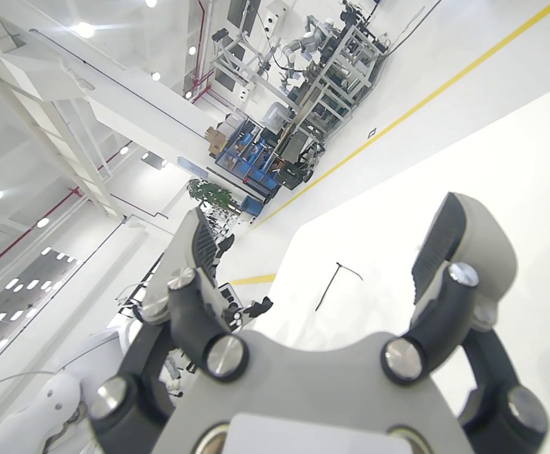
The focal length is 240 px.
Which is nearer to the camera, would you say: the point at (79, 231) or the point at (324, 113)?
The point at (324, 113).
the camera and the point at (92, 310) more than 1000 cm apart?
Nope.
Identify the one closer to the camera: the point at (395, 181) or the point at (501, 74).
The point at (395, 181).
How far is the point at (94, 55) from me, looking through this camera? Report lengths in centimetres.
523 cm.
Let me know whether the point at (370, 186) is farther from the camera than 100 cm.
Yep.
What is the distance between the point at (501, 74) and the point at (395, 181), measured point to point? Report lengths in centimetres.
150 cm.
